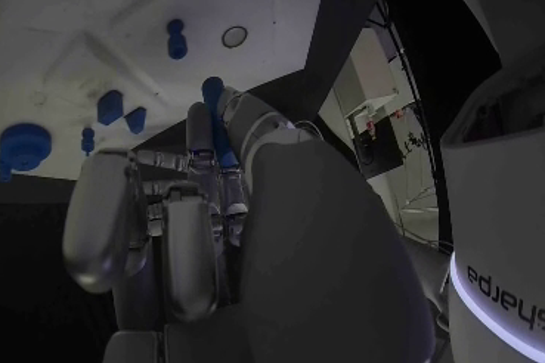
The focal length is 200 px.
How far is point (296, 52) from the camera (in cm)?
21.5
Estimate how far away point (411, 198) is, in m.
2.93
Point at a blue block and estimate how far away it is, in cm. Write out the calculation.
Position in the image: (111, 102)
Endpoints: (110, 92), (110, 123)
Apparent span = 123 − 92 = 31 px
Actual span ≈ 2.2 cm
Depth = focal length × actual span ÷ apparent span = 200 × 2.2 ÷ 31 = 14.2 cm
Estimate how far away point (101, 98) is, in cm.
13.4
